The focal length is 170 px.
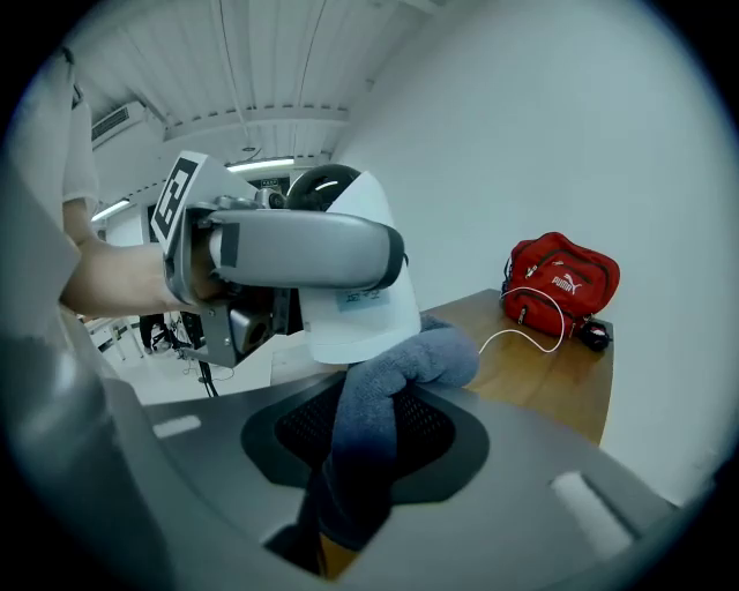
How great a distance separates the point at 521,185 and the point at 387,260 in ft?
3.075

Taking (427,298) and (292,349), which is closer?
(292,349)

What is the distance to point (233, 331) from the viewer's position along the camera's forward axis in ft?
0.317

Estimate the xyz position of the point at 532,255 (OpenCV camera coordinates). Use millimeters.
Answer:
(538, -114, 453)

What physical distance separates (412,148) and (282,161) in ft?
7.596

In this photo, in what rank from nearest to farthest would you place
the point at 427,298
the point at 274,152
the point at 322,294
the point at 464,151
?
the point at 322,294 < the point at 464,151 < the point at 427,298 < the point at 274,152

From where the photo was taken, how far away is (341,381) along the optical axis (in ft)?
0.273

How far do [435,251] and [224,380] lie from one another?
6.882 feet

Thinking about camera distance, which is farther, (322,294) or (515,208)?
(515,208)

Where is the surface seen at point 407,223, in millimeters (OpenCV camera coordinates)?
(299, -549, 1374)

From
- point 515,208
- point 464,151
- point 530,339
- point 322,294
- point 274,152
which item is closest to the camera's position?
point 322,294

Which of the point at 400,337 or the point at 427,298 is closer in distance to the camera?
the point at 400,337

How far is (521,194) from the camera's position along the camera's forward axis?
569mm

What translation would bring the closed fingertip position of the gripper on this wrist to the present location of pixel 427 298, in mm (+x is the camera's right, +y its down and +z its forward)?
(456, 13, 1231)

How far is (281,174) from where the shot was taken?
3.110m

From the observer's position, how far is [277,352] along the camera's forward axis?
0.453 metres

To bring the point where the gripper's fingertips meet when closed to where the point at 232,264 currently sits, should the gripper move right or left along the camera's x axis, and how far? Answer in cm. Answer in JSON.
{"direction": "left", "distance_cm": 5.0}

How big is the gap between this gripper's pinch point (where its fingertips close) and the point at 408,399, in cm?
4.0

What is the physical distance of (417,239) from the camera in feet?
4.277

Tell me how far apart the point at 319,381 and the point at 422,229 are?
131.9 centimetres

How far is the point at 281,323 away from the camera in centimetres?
13.1

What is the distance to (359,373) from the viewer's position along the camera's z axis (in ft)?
0.260

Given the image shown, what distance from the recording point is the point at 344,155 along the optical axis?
2318mm

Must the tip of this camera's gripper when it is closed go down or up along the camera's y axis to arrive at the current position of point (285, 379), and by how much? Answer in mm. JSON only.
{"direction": "down", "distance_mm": 151}

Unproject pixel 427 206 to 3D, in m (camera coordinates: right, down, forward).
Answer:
(0.398, -0.586, 1.122)

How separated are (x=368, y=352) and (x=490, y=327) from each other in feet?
1.824

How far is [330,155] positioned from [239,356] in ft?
13.278
